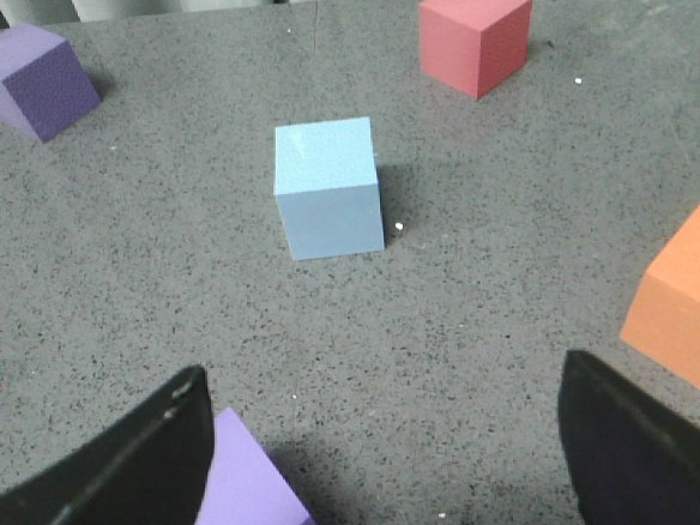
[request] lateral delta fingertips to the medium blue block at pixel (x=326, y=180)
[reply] Left 0.04 m.
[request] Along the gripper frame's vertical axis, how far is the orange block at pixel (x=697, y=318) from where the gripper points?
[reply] Down 0.06 m.
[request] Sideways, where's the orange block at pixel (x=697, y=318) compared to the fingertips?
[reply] Right 0.14 m.
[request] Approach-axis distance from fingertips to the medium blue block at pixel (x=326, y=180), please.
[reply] About 0.23 m.
